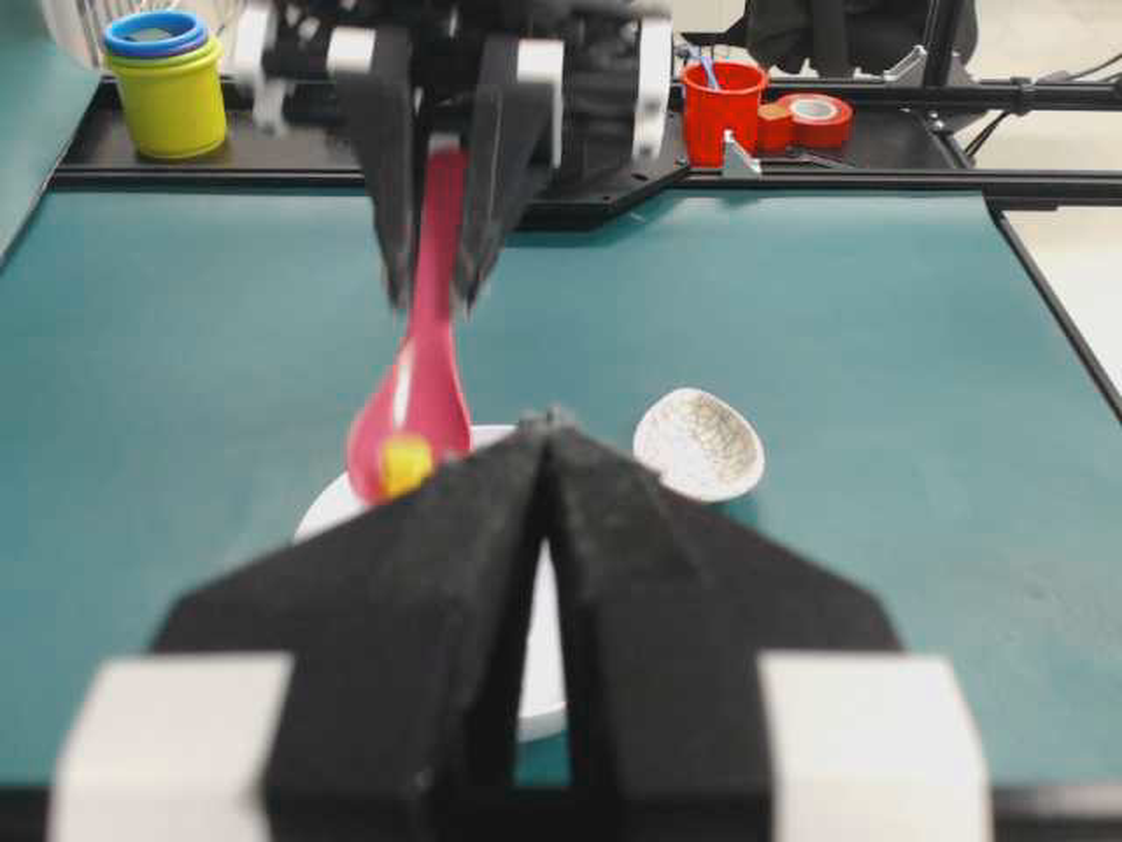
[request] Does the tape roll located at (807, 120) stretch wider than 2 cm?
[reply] yes
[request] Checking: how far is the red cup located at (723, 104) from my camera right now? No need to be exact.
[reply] 79 cm
